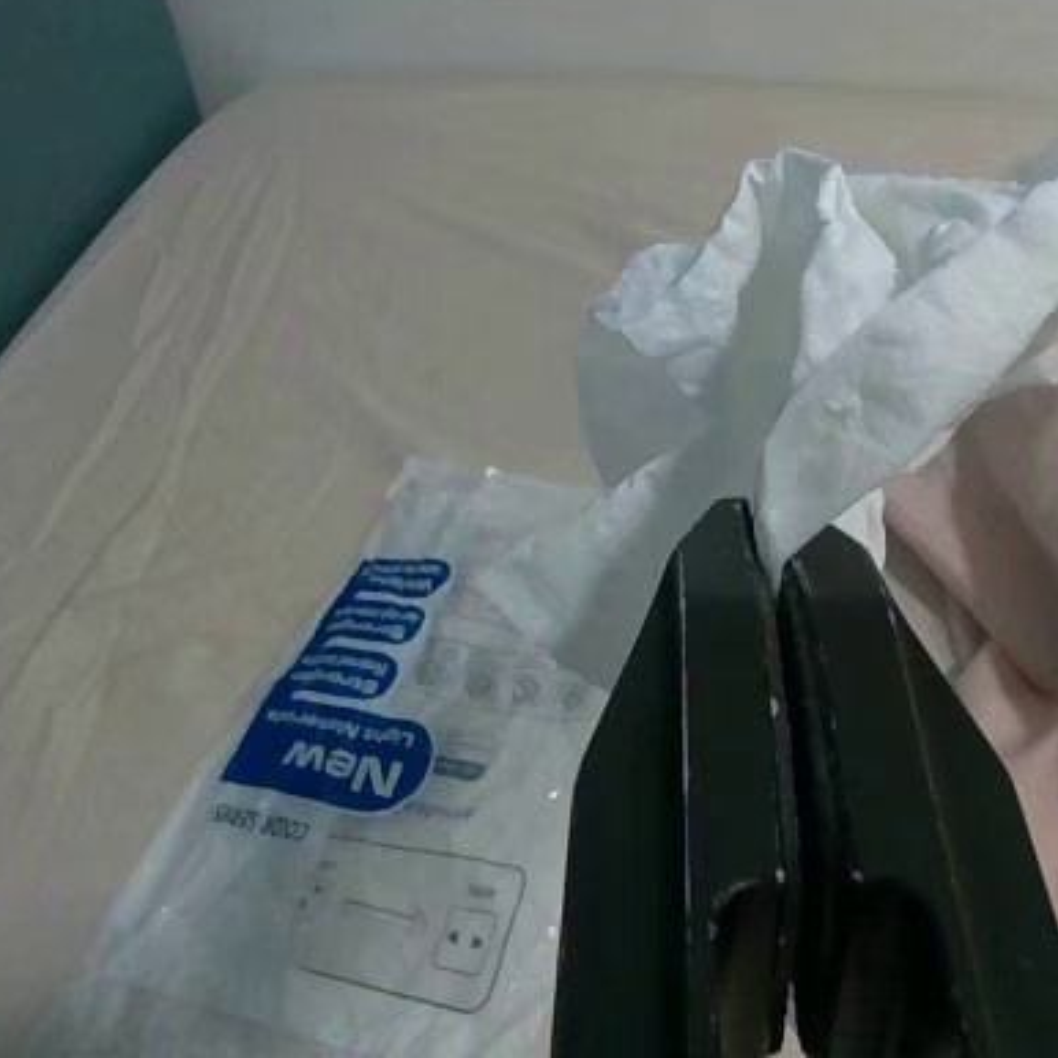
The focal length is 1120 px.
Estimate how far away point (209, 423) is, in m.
0.629
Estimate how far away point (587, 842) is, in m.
0.068
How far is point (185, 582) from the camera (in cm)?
54.5
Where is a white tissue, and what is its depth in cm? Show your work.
Position in the image: (785, 360)
Opposite edges: (534, 634), (980, 180)
Size in pixels = sqrt((980 - 534)^2 + (634 - 180)^2) = 636 px
Actual size ≈ 7.1 cm
Depth = focal length * actual size / size in pixels = 1120 * 7.1 / 636 = 12.5 cm
